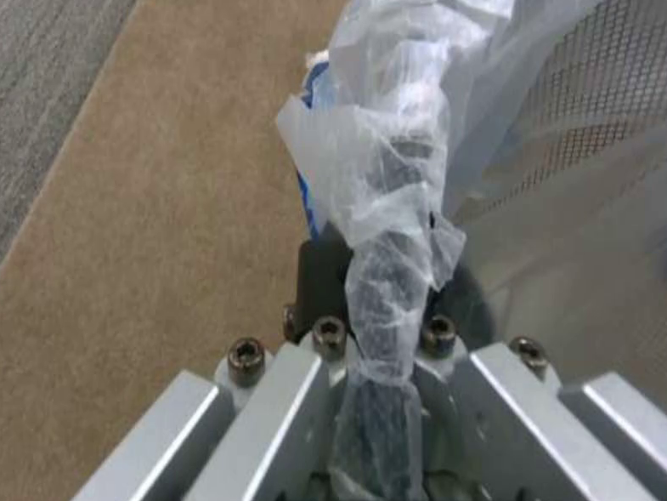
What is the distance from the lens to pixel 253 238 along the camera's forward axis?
0.532 metres

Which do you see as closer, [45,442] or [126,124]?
[45,442]

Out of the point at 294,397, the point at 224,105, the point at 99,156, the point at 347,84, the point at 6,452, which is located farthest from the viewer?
the point at 224,105

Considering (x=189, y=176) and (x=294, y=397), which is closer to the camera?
(x=294, y=397)

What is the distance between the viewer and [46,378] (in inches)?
16.12

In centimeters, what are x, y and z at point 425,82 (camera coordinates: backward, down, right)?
(-12.4, -3.8, 2.7)

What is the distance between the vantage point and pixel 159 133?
22.18 inches

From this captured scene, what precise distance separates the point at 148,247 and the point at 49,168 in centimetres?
15.7

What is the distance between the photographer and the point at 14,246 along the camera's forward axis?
45.3 centimetres

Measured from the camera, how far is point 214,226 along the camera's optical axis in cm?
52.5

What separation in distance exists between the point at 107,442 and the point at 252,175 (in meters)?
0.300

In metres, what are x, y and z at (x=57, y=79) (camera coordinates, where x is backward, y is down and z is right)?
(-0.568, -0.183, -0.394)

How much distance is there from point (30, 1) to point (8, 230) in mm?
326

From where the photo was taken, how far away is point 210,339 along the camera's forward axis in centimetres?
46.6

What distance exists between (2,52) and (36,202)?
8.74 inches

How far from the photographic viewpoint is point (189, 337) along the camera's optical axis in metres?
0.461

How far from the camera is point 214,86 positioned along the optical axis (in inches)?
24.56

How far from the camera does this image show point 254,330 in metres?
0.483

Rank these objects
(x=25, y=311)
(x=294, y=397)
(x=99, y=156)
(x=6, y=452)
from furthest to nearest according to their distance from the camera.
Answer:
(x=99, y=156) > (x=25, y=311) > (x=6, y=452) > (x=294, y=397)

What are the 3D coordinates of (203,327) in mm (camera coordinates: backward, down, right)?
(-469, 66, -148)

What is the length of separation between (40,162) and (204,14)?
0.321 m

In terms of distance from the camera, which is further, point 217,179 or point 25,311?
point 217,179

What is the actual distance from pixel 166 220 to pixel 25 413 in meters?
0.211
